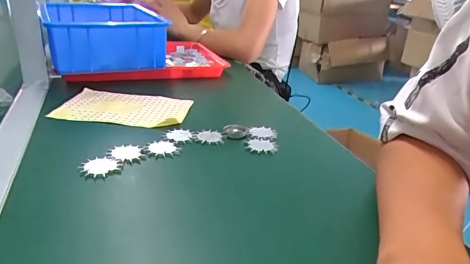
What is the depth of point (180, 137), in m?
0.494
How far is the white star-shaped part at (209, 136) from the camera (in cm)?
50.9
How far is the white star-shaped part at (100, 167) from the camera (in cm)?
41.4
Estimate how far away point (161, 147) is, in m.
0.465
